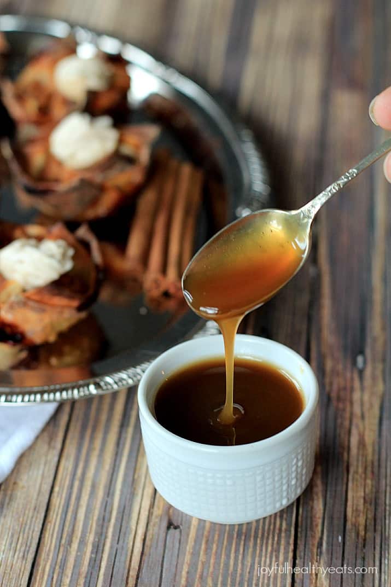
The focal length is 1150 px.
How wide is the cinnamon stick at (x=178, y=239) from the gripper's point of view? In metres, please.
It measures about 0.012m.

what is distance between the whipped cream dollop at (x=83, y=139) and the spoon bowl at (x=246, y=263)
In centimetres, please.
I'd say 16.6cm.

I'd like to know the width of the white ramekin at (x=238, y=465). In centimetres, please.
About 6.6cm across.

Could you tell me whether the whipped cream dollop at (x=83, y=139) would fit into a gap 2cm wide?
no

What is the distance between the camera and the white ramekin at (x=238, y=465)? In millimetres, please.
Roughly 390mm.

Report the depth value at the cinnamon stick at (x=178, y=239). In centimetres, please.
Roughly 54.7cm from the viewpoint.

